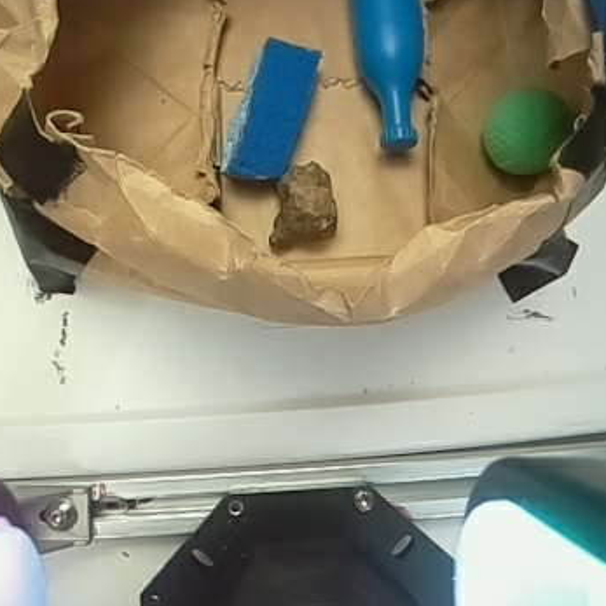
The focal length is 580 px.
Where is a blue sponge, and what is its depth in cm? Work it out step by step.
Pixel: (271, 107)
Edge pixels: (242, 103), (303, 123)
Apparent span = √((303 - 242)² + (123 - 103)²) = 64 px
Real span ≈ 3.0 cm
Distance = focal length · real span / apparent span = 580 · 3.0 / 64 = 27.2 cm
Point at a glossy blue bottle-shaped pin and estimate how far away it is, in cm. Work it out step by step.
Pixel: (386, 21)
Edge pixels: (353, 42), (424, 35)
Apparent span = √((424 - 353)² + (42 - 35)²) = 71 px
Real span ≈ 3.3 cm
Distance = focal length · real span / apparent span = 580 · 3.3 / 71 = 27.0 cm
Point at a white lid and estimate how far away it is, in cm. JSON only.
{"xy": [306, 388], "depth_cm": 28.3}
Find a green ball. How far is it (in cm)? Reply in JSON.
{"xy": [528, 130], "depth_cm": 26.2}
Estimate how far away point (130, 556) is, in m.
0.285
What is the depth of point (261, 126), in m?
0.265
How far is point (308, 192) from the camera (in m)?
0.259
